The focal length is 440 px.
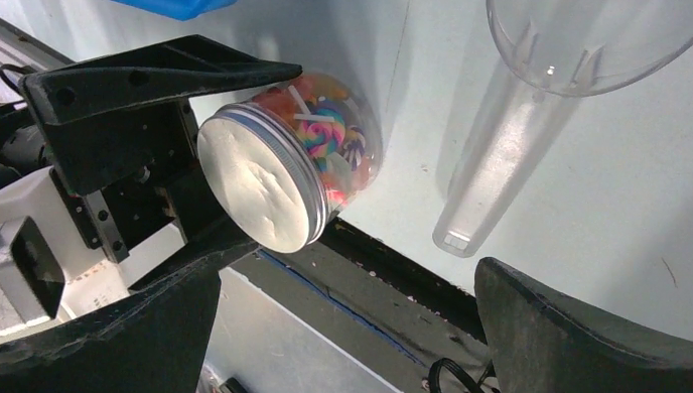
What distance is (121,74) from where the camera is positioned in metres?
0.208

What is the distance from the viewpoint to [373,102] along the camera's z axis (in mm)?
233

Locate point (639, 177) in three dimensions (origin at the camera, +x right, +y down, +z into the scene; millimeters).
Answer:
(116, -7, 170)

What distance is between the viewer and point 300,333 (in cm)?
42.9

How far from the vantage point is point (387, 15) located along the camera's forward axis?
202 mm

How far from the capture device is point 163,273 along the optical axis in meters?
0.252

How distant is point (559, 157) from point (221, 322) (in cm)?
50.2

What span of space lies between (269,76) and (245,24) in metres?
0.057

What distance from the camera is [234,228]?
11.14 inches

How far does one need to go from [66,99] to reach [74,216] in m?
0.066

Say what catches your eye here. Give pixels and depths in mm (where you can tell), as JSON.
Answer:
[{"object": "glass jar", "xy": [334, 136]}, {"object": "lid", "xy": [257, 185], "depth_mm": 221}, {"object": "scoop", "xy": [521, 111], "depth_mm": 186}]

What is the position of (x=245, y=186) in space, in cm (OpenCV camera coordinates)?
(-5.3, -0.5, 22.9)

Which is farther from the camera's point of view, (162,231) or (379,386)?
(162,231)

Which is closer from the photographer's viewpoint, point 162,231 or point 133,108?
point 133,108

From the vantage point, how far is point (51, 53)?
0.478 metres

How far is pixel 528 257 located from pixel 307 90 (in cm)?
14.3

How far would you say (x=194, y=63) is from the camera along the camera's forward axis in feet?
0.777

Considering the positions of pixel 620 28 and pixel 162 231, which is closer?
pixel 620 28
